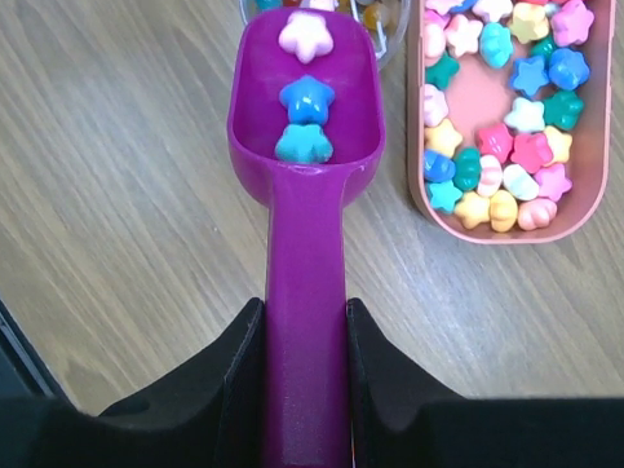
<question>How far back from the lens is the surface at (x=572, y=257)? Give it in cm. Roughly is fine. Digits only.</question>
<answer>31</answer>
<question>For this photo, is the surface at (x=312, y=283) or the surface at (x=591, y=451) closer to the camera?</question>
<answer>surface at (x=591, y=451)</answer>
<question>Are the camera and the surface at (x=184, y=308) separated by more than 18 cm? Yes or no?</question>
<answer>Yes.</answer>
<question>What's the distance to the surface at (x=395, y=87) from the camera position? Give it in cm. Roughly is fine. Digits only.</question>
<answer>30</answer>
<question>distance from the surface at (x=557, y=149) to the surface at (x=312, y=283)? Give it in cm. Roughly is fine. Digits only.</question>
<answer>22</answer>
